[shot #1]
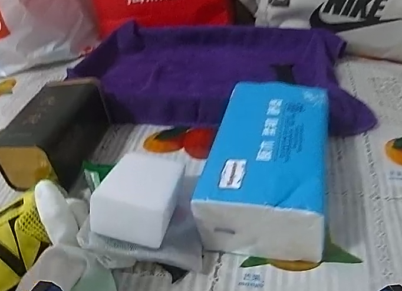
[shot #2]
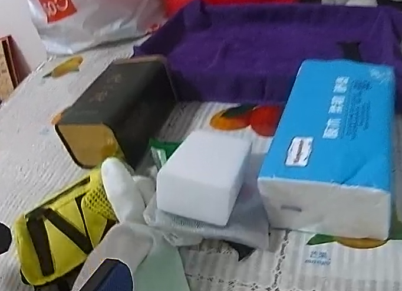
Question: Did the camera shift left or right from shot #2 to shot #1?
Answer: right

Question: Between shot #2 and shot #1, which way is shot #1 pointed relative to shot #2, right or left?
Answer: right

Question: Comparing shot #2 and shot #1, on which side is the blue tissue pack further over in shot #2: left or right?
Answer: right

